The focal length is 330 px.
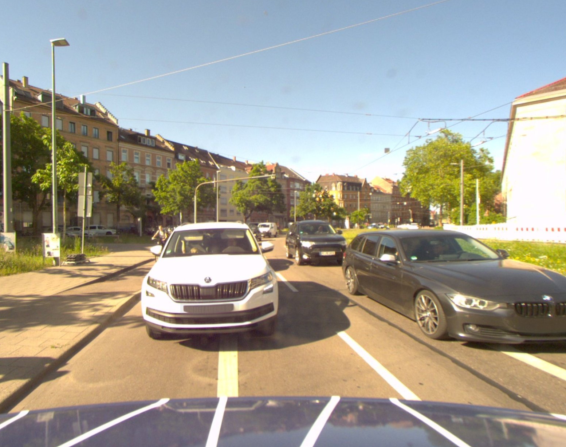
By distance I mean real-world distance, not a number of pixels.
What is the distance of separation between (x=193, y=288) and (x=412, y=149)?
2712 inches

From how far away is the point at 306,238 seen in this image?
41.6 ft

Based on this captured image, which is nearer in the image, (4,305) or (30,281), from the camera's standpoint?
(4,305)

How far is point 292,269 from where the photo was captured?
12.2 meters

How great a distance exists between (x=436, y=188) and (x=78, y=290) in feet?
195

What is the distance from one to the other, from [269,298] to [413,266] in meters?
3.31

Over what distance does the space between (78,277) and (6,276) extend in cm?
201

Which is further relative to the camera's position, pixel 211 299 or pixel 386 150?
pixel 386 150

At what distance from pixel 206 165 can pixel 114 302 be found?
224 ft

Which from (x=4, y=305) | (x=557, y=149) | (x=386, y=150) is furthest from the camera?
(x=557, y=149)

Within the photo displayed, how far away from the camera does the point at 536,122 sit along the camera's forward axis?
34.6 metres

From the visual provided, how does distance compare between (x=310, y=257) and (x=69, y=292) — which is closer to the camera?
(x=69, y=292)

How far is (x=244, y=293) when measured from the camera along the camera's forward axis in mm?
3956

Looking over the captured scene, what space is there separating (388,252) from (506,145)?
57330mm

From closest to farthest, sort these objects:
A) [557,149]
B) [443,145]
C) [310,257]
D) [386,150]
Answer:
[310,257] → [386,150] → [557,149] → [443,145]

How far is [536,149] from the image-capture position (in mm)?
34648

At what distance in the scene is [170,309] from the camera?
3716 mm

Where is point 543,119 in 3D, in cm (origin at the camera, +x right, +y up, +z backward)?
(2261, 915, -3445)

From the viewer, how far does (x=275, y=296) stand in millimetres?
4399

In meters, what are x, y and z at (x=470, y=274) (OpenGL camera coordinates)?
(2.57, -0.72, -5.23)

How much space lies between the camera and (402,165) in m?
64.6

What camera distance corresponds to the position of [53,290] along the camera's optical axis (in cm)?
759

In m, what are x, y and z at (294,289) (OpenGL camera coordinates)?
(0.24, -1.70, -8.73)
